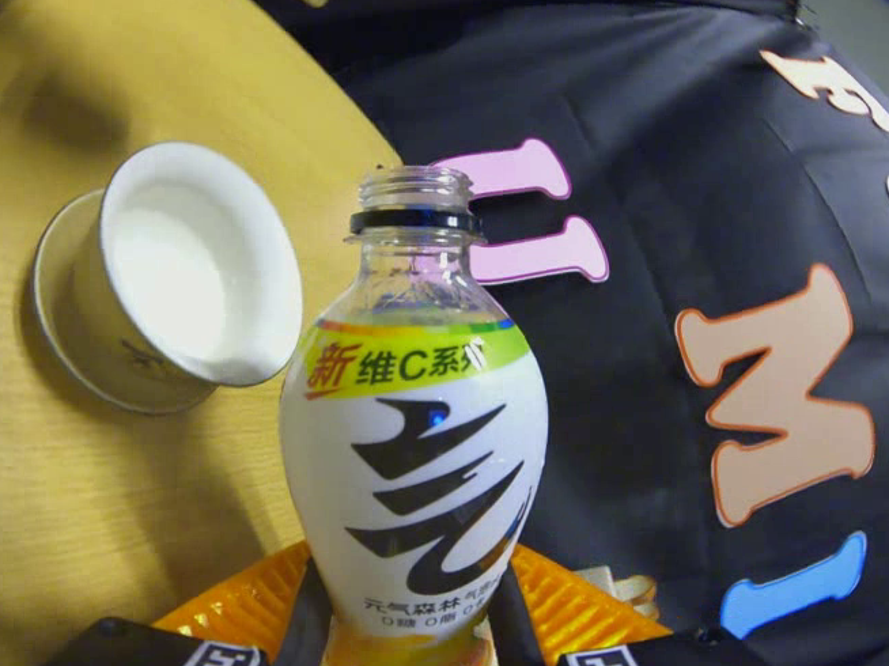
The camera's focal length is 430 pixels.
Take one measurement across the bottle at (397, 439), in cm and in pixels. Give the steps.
Actual size: about 5.7 cm
Opposite edges: (282, 439), (545, 439)
Apparent size = 545 - 282 = 263 px
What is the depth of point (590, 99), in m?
0.664
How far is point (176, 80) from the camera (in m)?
0.222
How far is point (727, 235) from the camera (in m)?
0.562
